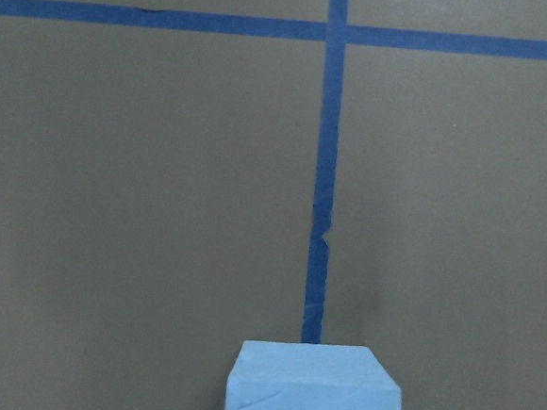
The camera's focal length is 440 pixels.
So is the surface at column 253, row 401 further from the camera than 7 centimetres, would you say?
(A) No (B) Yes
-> B
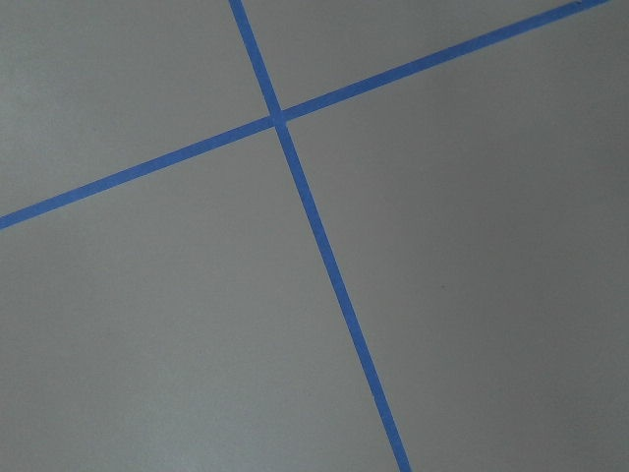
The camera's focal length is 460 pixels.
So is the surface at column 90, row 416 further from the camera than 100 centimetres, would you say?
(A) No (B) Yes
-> A
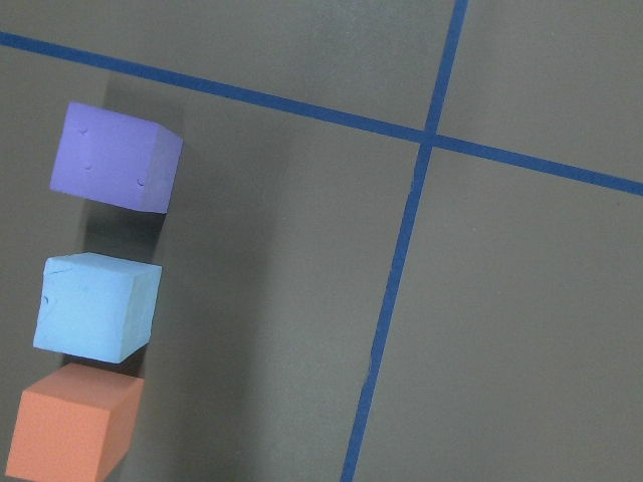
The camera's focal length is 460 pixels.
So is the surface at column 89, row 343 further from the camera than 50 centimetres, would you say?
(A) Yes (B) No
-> B
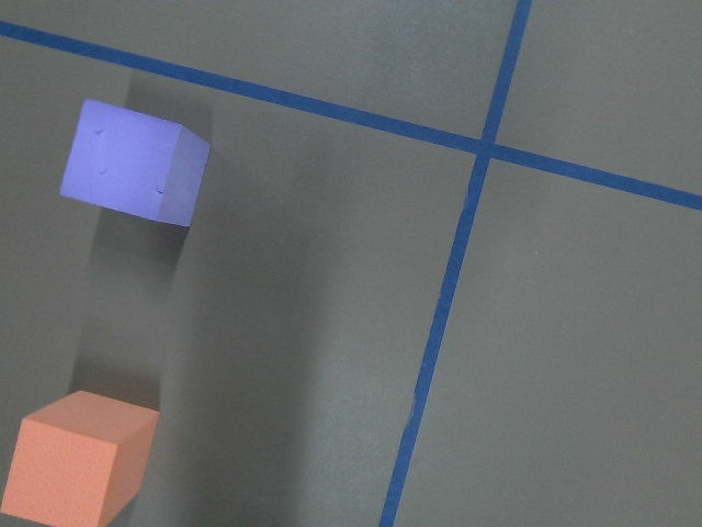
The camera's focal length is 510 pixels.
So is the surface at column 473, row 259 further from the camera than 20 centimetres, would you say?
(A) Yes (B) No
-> A
